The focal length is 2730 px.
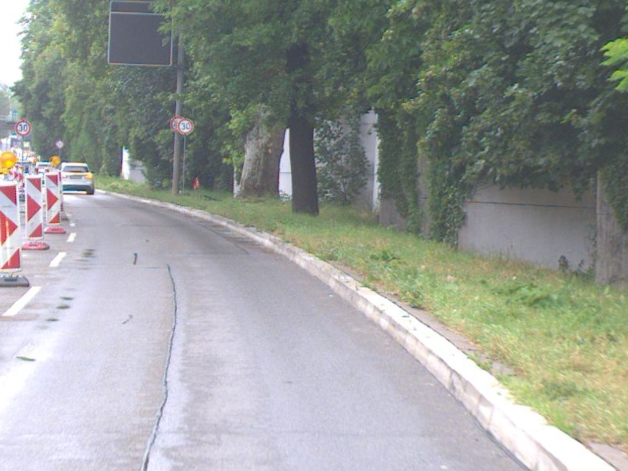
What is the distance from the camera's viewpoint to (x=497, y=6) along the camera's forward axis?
33.8m

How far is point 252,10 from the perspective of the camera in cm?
6791

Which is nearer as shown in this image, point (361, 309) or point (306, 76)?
point (361, 309)

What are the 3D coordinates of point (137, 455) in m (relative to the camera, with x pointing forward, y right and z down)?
(13.83, -0.89, 1.11)

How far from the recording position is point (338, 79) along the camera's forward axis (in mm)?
66672

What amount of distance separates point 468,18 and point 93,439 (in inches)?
835

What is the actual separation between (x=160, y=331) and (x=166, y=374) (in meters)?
4.63

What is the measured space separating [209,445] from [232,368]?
18.0ft

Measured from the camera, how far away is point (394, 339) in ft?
74.9

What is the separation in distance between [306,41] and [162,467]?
53267 mm

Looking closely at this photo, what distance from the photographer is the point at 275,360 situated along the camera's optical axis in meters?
20.6

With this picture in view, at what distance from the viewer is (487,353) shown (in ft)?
63.5

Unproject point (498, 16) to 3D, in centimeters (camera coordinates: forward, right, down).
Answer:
(3434, 232, -274)

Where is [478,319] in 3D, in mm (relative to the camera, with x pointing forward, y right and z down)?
(23128, 1397, 709)

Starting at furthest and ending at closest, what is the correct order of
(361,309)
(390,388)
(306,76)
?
(306,76) > (361,309) > (390,388)

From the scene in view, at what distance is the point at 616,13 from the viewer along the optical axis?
2787cm

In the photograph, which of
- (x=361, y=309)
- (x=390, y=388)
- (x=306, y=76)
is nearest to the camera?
(x=390, y=388)

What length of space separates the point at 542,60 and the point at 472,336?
10479 millimetres

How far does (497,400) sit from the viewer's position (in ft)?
54.5

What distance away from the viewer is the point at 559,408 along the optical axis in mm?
14980

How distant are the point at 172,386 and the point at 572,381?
3.02 meters

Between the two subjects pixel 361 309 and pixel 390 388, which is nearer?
pixel 390 388
